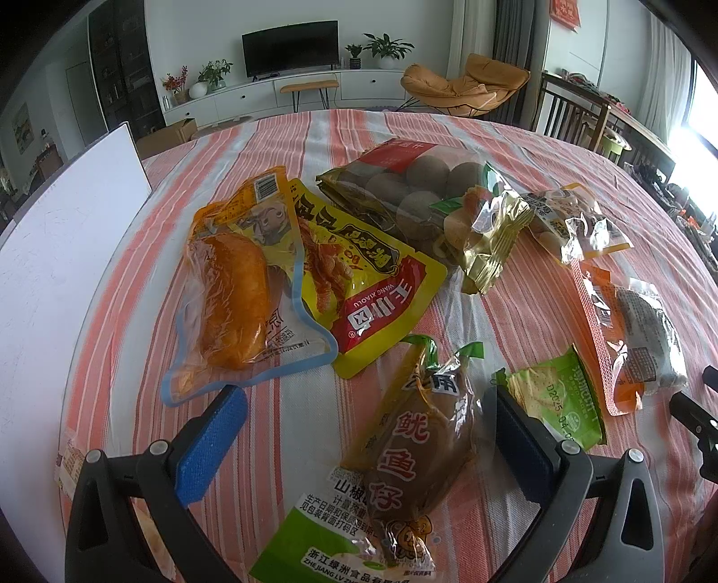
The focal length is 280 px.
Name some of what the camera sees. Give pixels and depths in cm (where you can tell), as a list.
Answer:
- small green cracker packet (557, 404): 9.7 cm
- dark cake pouch (637, 341)
- orange-trimmed clear pouch (579, 220)
- brown squid snack packet (404, 453): 7.7 cm
- gold-foil packet (489, 238): 11.6 cm
- orange chicken pouch (238, 292): 12.0 cm

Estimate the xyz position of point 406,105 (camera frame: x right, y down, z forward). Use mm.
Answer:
(358, -1634, 1788)

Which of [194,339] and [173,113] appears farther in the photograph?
[173,113]

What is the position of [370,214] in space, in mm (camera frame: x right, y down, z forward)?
(5, -51, 147)

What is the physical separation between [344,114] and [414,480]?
43.1 centimetres

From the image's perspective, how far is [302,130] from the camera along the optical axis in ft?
1.004

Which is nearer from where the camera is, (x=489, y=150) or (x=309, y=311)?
(x=309, y=311)

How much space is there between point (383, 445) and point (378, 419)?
0.63 inches

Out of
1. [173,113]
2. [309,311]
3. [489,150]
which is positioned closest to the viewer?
[309,311]

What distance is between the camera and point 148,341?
12.5cm

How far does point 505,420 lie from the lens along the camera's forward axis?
0.087m

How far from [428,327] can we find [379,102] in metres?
2.578

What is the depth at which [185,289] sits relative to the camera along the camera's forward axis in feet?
0.486

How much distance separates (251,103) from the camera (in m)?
1.803

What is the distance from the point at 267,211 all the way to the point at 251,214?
0.013 m

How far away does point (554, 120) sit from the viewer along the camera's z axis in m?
1.365

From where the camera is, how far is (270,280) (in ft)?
0.447

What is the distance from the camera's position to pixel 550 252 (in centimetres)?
15.7
